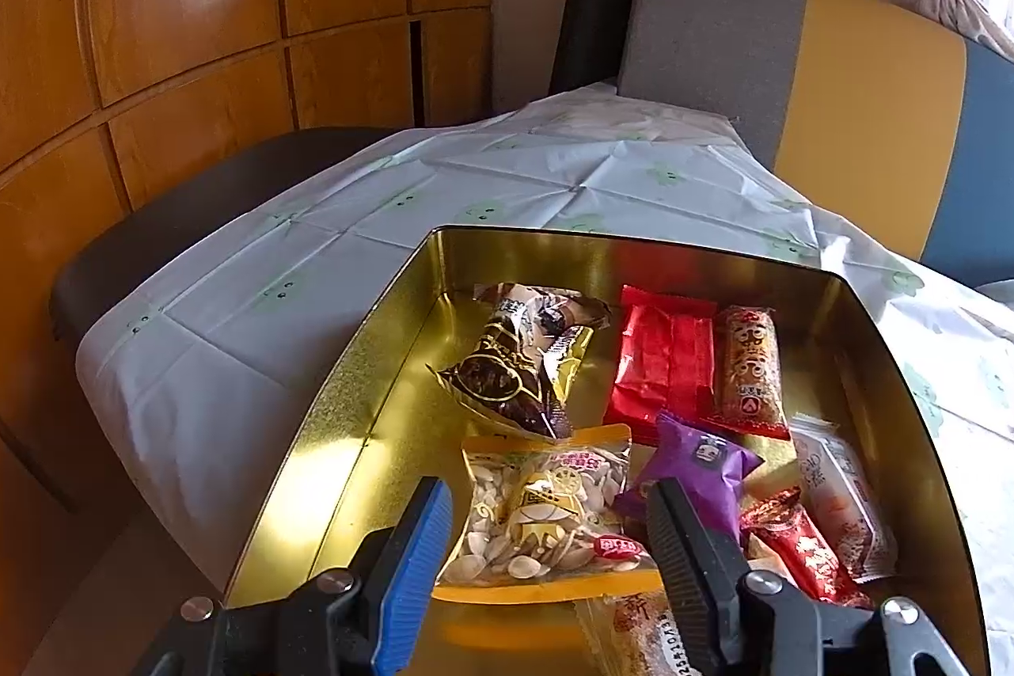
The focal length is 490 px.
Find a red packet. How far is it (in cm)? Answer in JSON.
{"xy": [668, 332], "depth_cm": 27.9}
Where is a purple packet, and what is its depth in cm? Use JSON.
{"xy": [712, 468], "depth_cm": 18.6}
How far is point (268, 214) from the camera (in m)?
0.44
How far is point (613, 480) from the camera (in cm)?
20.6
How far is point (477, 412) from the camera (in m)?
0.23
